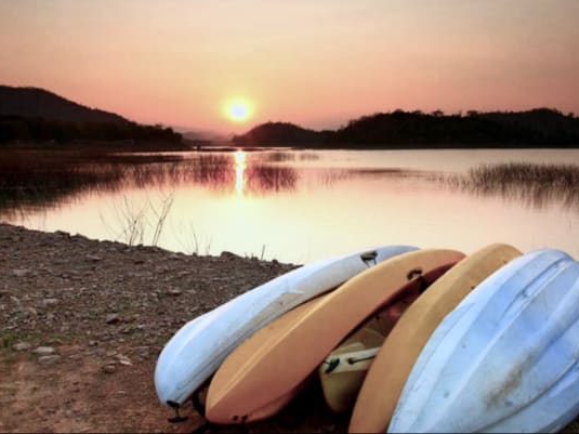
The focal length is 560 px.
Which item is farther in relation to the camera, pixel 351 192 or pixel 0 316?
pixel 351 192

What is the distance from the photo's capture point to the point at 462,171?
2567 centimetres

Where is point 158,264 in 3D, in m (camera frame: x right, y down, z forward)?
(-1.38, 0.50, 5.94)

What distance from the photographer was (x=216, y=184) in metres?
19.0

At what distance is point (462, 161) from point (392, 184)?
655 inches

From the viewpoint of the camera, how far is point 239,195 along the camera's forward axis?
54.2ft

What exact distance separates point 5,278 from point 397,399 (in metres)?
4.36

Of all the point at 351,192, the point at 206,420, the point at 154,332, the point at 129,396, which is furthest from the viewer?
the point at 351,192

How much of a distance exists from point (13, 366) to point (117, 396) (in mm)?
831

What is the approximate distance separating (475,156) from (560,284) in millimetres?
43755

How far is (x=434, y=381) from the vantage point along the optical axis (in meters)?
2.13

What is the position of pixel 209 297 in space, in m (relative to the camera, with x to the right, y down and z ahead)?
(-0.69, 0.69, 4.86)

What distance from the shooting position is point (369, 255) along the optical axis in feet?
11.9

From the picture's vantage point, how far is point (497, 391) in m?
2.11

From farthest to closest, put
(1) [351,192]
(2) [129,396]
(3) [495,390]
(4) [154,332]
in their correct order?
(1) [351,192] > (4) [154,332] > (2) [129,396] > (3) [495,390]

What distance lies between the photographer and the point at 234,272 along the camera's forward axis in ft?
18.8

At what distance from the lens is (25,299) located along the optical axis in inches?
184

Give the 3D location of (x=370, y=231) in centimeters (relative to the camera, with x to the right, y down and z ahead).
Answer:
(174, 30, 1187)

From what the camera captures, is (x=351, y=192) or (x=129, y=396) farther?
(x=351, y=192)

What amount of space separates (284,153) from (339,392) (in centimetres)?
4390

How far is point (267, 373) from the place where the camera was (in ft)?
7.93

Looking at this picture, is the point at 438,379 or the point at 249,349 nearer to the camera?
the point at 438,379

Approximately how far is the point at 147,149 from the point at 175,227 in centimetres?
3720
